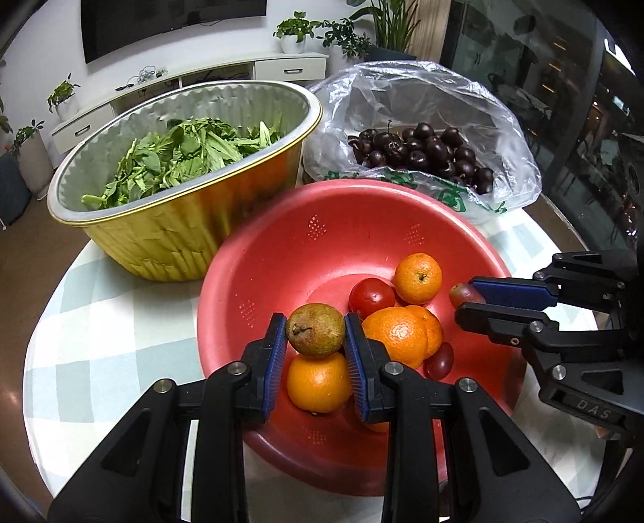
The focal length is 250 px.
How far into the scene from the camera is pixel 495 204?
173 mm

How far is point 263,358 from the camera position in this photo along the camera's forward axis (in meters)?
0.086

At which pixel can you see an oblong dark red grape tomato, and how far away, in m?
(463, 294), 0.124 m

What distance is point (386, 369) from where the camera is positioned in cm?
7.6

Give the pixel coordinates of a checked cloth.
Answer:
[100,322]

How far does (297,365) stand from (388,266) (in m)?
0.114

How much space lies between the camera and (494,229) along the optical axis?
25.1 cm

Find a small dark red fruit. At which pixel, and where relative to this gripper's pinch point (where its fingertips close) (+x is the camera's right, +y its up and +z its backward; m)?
(438,361), offset (0.083, -0.034, -0.010)

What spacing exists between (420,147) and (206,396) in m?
0.309

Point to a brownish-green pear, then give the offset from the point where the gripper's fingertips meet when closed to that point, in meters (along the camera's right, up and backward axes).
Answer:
(316, 330), offset (0.001, 0.004, 0.027)

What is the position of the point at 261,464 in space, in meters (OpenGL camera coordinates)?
(-0.032, -0.125, -0.109)

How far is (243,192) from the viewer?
0.135 meters

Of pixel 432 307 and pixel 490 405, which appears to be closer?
pixel 490 405

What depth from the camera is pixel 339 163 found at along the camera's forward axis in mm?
178

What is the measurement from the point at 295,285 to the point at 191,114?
25.5 cm

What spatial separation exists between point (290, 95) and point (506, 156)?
9.44 inches

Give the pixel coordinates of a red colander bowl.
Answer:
(290,258)

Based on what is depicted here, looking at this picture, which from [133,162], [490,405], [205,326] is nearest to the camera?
[490,405]

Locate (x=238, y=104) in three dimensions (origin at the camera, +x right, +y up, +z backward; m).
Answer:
(-0.090, 0.182, -0.243)

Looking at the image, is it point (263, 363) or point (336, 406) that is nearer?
point (263, 363)

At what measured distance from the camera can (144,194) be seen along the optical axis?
0.179m

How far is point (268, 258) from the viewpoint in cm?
15.5
